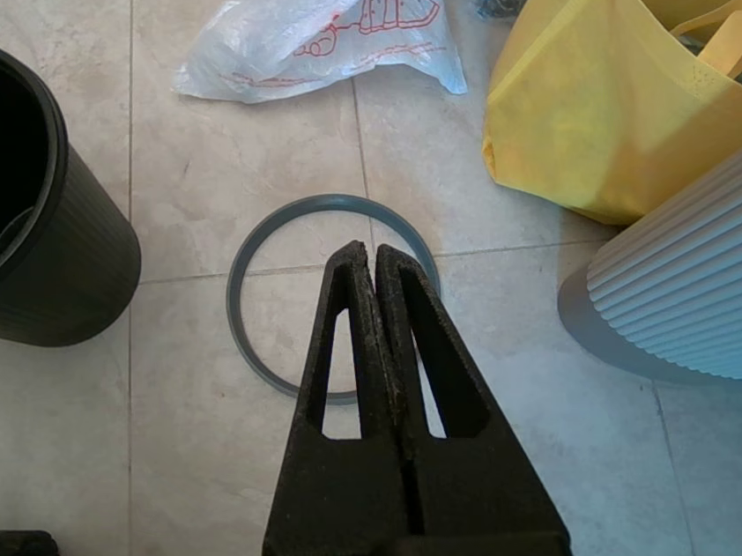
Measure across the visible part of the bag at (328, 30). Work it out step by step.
True size ≈ 31.5 cm
Edge pixels: (198, 37), (448, 25)
Apparent size = √((448 - 198)² + (37 - 25)²) = 250 px
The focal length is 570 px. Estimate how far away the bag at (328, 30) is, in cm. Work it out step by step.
Distance = focal length × true size / apparent size = 570 × 31.5 / 250 = 71.8 cm
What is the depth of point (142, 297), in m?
0.69
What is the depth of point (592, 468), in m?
0.62
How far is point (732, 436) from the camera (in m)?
0.63
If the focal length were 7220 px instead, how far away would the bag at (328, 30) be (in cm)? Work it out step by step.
Distance = focal length × true size / apparent size = 7220 × 31.5 / 250 = 909.7 cm
